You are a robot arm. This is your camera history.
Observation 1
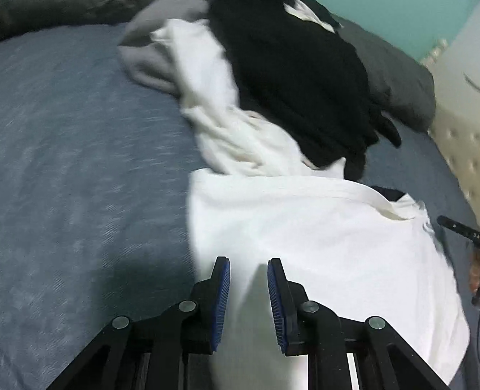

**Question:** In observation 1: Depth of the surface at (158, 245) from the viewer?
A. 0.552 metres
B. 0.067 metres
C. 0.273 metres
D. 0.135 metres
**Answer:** D

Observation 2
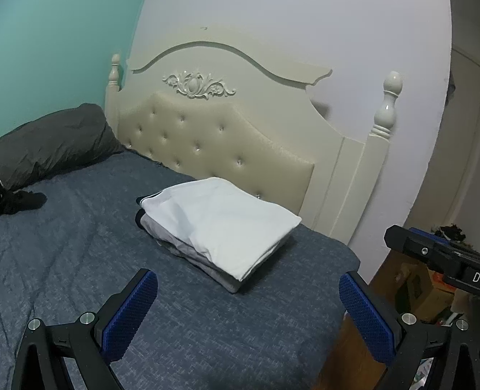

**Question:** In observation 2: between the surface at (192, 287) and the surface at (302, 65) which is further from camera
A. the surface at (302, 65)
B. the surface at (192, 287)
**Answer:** A

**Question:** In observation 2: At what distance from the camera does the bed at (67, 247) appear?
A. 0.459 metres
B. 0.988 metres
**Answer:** A

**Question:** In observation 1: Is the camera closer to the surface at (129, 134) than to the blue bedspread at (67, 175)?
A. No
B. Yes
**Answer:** A

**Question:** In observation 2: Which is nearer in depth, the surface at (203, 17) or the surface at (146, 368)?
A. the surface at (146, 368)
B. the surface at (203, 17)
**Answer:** A

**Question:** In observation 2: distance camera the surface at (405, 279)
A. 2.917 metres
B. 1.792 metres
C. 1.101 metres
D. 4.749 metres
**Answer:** C

